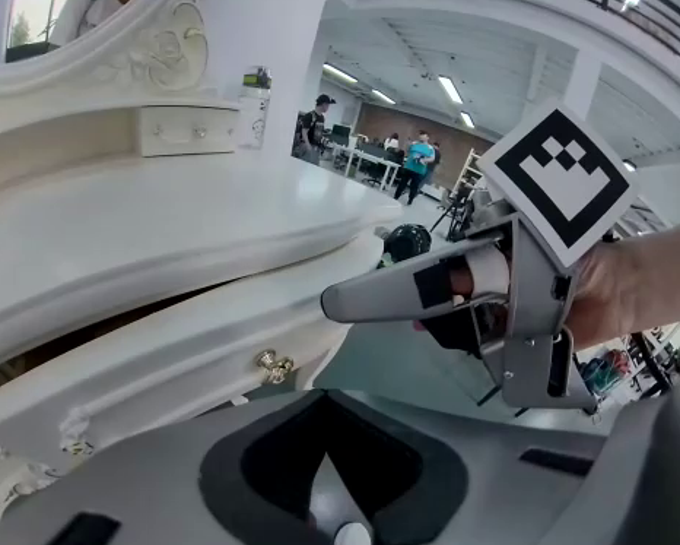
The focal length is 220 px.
The distance between the lens and the spot at (495, 363) is 11.2 centimetres.
From where the picture was taken, the spot at (273, 168) is about 32.1 centimetres away.
In camera coordinates, the spot at (222, 129) has a depth of 31.1 centimetres.
Going straight from the spot at (126, 237) to the spot at (199, 246) covers 5.3 centimetres.
The range from the camera to the spot at (369, 358) is 98.6 centimetres.
From the viewpoint of this photo, the spot at (199, 246) is 11.5 centimetres away.
The depth of the spot at (472, 275) is 11.0 centimetres.
The real-world distance between the spot at (495, 363) and the spot at (222, 129) is approximately 46.3 centimetres.
